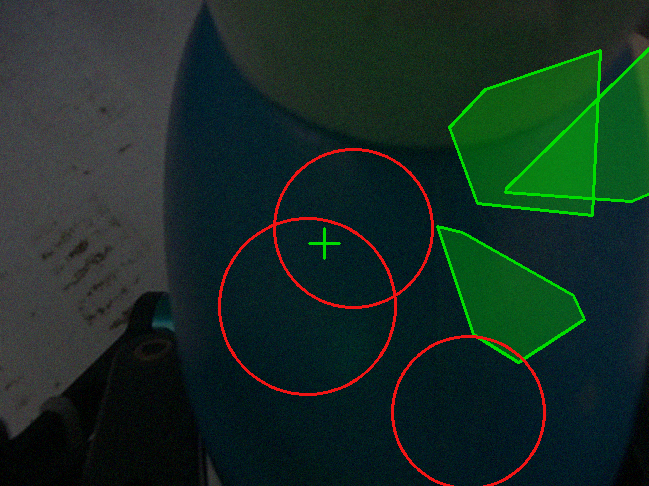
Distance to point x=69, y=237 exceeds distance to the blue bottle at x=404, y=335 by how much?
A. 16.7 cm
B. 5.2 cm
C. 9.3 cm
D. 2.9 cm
A
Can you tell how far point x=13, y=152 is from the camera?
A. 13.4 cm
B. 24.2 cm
B
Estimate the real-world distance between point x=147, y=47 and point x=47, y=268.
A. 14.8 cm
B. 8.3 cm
A
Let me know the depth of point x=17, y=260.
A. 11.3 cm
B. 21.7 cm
B
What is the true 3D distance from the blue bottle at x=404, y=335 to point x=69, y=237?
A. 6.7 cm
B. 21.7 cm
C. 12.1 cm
B
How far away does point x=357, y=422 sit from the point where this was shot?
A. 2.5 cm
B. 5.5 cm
B
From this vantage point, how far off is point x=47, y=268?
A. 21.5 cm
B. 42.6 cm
A
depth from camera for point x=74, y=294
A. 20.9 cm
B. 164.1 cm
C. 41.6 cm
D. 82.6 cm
A
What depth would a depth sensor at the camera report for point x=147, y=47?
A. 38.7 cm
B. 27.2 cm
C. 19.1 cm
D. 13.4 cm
B
